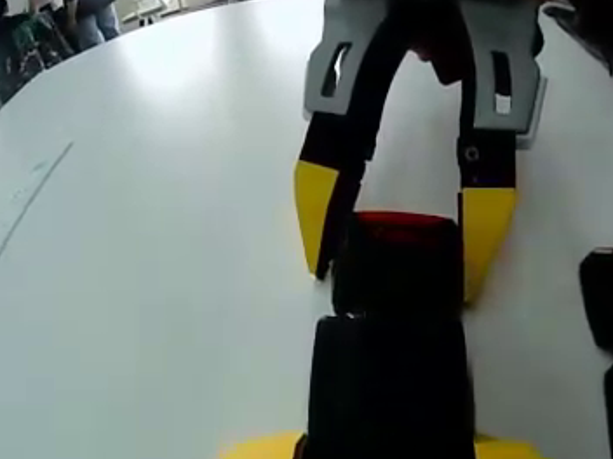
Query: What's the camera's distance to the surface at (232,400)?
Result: 5 inches.
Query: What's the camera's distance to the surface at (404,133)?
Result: 9 inches.
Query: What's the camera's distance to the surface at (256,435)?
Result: 5 inches.
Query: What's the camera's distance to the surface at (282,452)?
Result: 3 inches.
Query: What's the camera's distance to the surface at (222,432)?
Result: 5 inches.
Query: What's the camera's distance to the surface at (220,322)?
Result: 6 inches.
